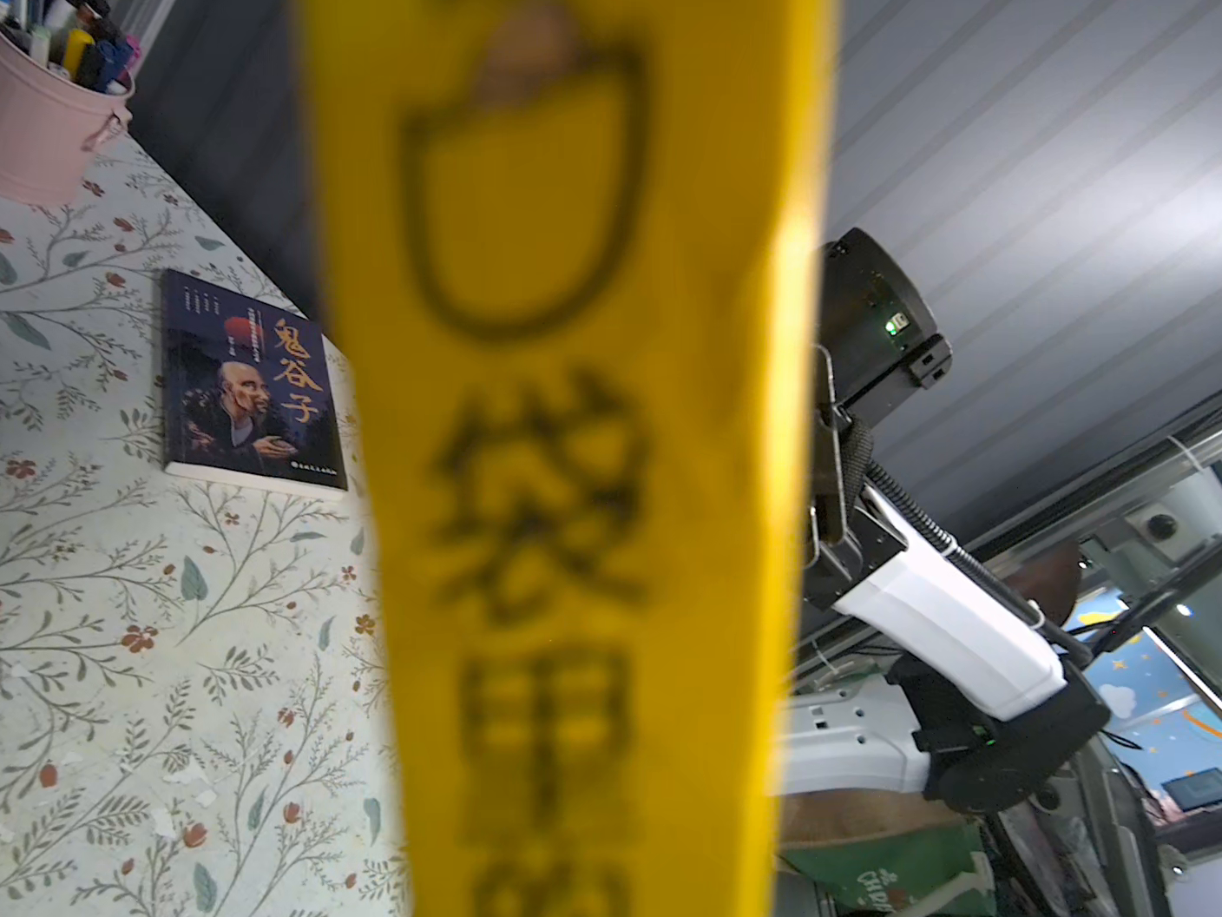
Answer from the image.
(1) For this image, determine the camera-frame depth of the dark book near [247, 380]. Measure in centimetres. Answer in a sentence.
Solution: The depth of the dark book near [247, 380] is 53.6 cm.
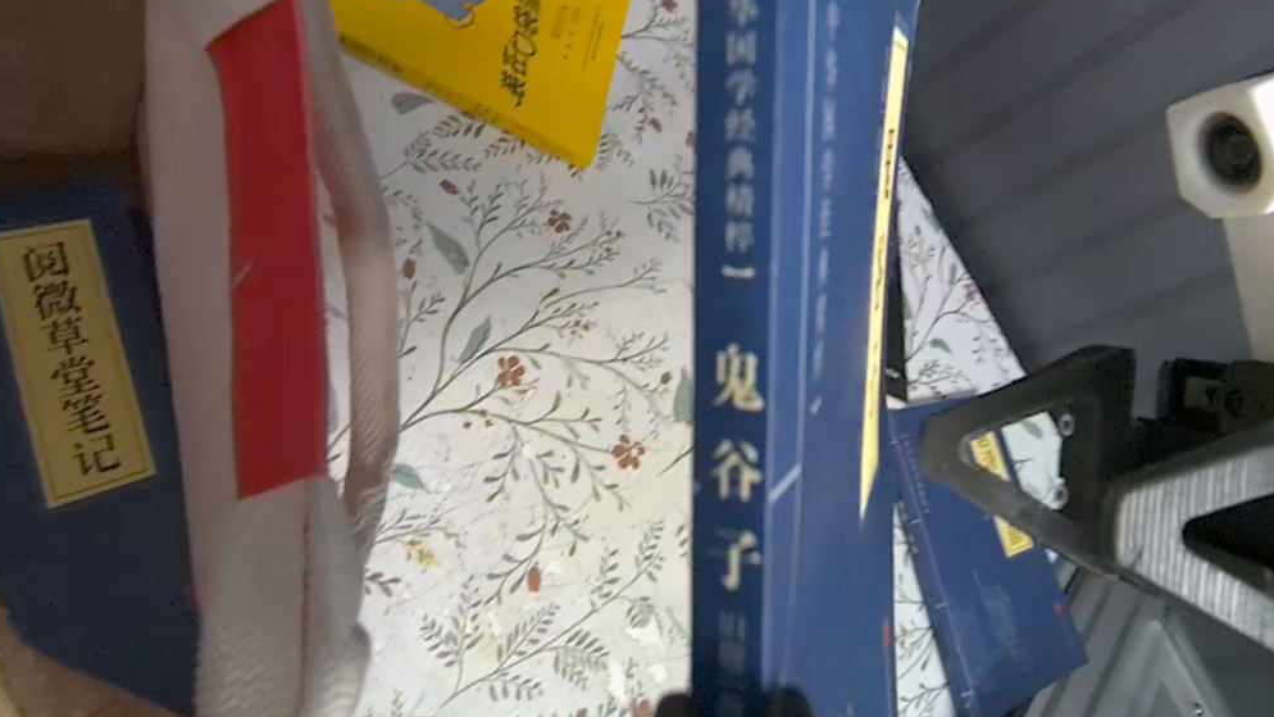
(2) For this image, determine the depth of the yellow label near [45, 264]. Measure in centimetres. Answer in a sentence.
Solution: The depth of the yellow label near [45, 264] is 30.6 cm.
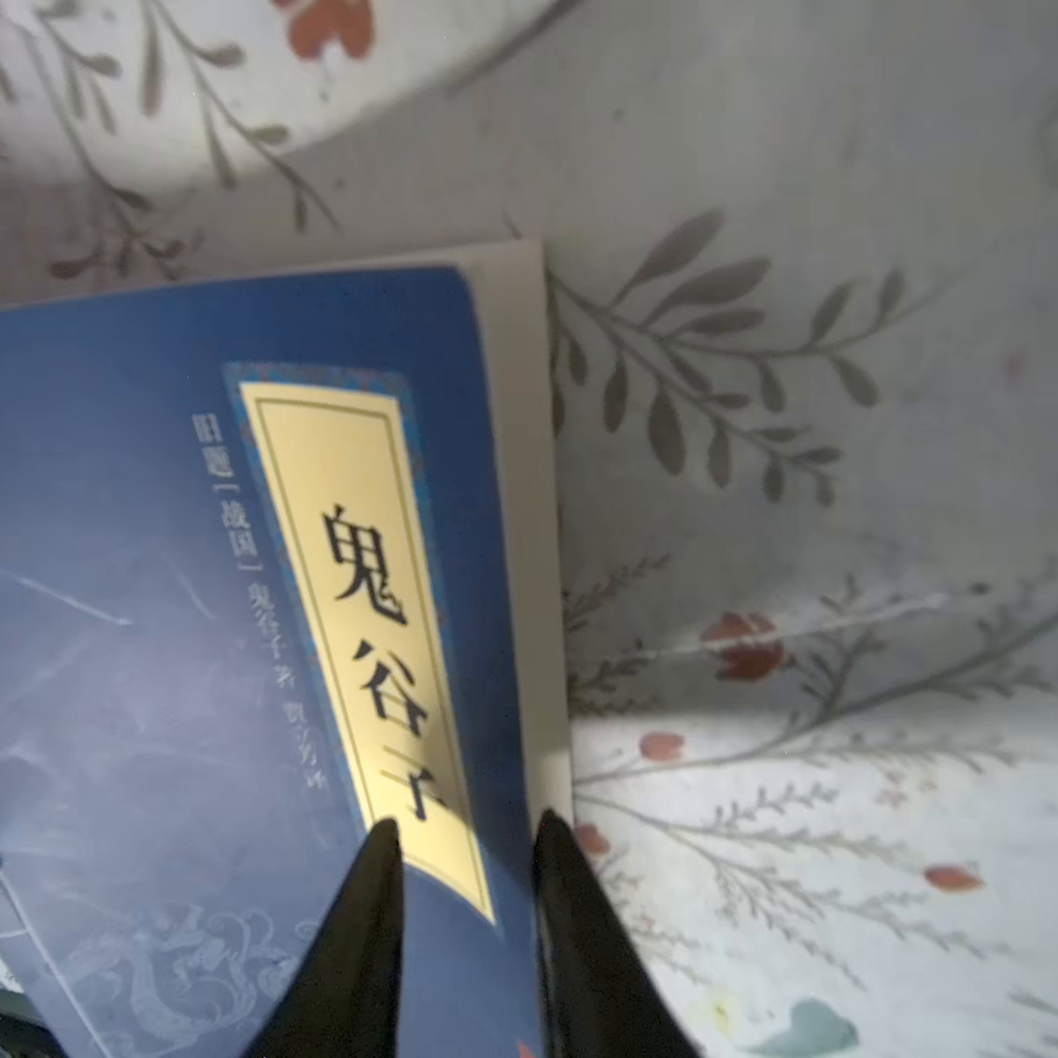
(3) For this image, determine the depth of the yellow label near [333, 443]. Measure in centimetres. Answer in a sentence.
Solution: The depth of the yellow label near [333, 443] is 7.4 cm.
